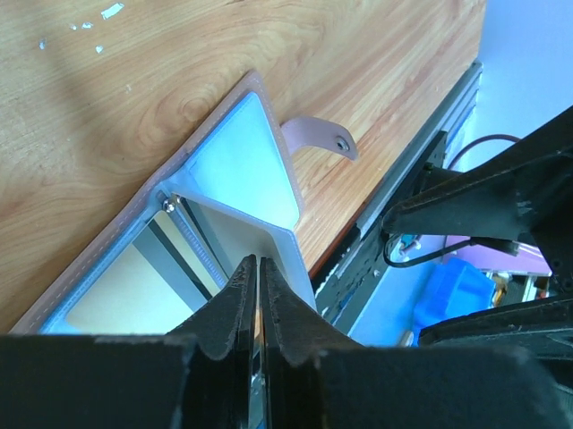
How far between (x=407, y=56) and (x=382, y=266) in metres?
0.236

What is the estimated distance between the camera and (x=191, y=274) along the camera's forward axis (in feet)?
0.581

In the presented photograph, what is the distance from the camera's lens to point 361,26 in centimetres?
26.9

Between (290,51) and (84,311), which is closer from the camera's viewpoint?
(84,311)

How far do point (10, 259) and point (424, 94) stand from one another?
1.386 ft

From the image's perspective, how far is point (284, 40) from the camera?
0.202 meters

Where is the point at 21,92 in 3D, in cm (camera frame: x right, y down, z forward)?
(-7.6, -3.5, 10.6)

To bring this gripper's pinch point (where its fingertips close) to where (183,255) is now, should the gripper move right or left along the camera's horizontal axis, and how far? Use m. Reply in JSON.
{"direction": "left", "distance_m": 0.035}

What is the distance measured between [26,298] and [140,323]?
4.7 cm

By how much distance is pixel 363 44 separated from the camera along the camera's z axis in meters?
0.278

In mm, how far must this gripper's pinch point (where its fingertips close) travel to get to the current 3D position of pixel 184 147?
58

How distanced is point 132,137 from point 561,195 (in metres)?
0.168

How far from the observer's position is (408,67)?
0.370 metres

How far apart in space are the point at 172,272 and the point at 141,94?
0.246 ft

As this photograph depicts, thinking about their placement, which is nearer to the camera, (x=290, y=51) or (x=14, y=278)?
(x=14, y=278)

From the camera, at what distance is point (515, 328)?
0.121 metres

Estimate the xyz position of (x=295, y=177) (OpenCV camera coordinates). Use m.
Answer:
(0.005, -0.023, 0.242)

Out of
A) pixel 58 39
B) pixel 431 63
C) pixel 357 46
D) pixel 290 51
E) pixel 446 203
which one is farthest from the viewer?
pixel 431 63

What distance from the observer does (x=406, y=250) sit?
0.545 meters

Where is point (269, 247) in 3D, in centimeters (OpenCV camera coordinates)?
(-0.6, 1.1, 13.4)

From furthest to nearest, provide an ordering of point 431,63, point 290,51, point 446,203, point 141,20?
point 431,63 > point 290,51 > point 446,203 > point 141,20

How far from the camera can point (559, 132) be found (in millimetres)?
141

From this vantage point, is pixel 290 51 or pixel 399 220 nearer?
pixel 399 220

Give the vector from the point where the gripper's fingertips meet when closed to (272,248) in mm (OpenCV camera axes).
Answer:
(6, -7, -16)

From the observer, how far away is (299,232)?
0.907 feet

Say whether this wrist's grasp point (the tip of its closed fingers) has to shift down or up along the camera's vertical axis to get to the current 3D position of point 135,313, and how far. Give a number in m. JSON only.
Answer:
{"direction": "down", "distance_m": 0.022}

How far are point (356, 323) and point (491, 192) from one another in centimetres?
32.8
